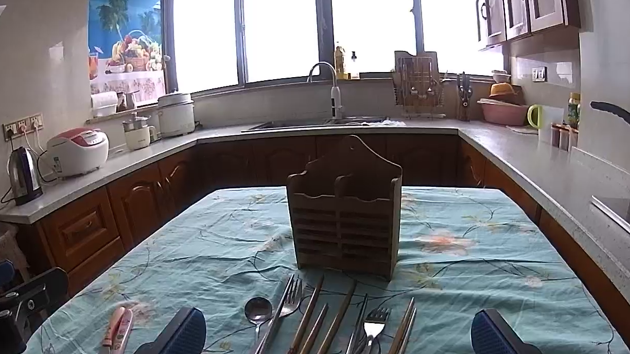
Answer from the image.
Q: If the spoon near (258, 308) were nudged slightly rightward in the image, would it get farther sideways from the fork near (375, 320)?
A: No
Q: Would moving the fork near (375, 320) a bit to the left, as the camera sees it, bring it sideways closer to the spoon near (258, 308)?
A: Yes
